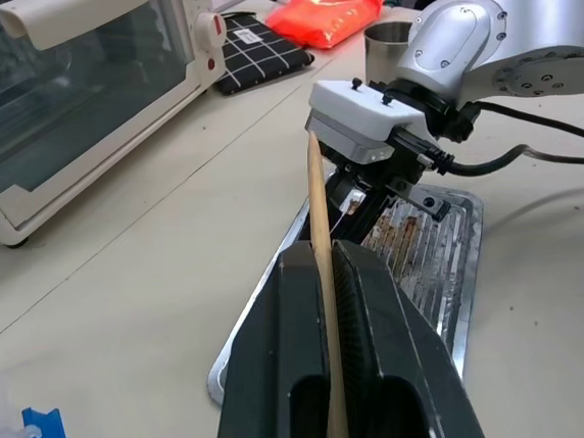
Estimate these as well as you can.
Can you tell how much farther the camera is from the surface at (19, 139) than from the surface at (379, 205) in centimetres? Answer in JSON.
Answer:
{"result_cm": 5.4}
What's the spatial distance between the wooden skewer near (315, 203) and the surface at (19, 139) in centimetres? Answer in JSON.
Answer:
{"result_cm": 28.7}
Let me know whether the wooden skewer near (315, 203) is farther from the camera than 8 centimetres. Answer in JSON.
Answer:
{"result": true}
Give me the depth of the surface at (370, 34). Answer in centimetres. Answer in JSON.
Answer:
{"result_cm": 44.0}
